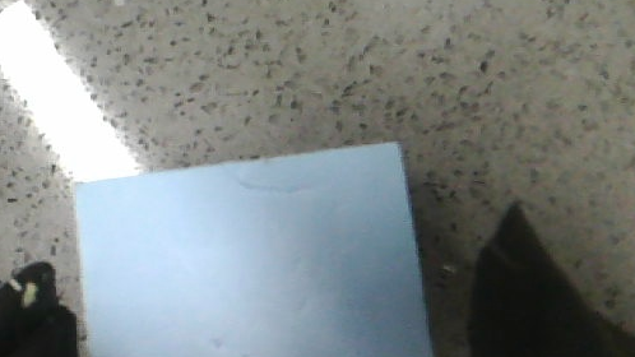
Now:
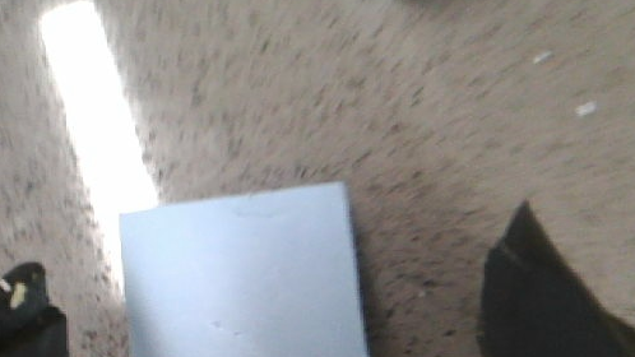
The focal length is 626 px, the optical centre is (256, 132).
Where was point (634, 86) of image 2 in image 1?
out of view
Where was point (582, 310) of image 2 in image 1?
on the gripper
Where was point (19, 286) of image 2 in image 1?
on the gripper
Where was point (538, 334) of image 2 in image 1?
on the gripper
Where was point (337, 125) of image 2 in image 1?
out of view
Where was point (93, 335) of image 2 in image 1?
out of view
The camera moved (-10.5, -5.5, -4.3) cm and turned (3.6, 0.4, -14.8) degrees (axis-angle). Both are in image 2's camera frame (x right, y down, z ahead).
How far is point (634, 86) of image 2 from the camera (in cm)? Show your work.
In image 1: out of view, so can't triangulate
Estimated depth ~ 22.7 cm
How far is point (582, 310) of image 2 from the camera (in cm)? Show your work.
In image 1: it moves with the camera, so can't triangulate
Estimated depth ~ 8.9 cm
